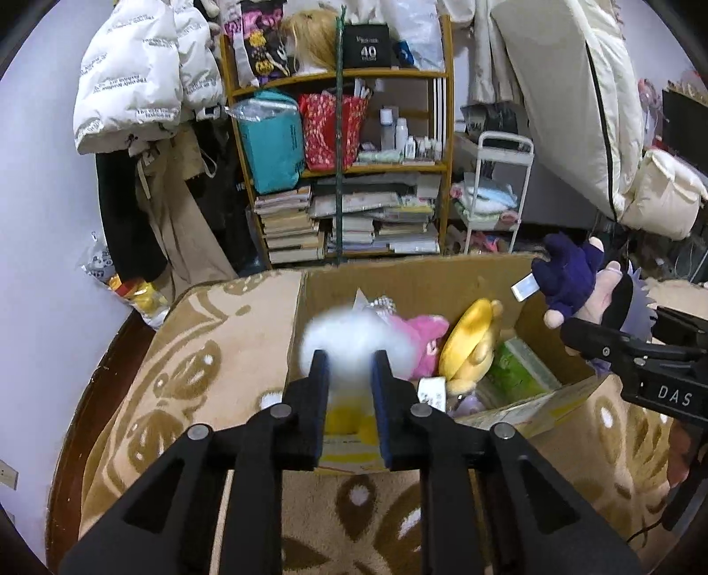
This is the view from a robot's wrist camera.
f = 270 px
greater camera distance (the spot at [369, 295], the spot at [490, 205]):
the spot at [490, 205]
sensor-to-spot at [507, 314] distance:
274 millimeters
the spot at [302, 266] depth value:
1045 millimeters
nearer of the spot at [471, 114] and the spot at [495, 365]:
the spot at [495, 365]
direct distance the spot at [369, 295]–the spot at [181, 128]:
867 millimeters
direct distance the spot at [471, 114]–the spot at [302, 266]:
827 millimeters
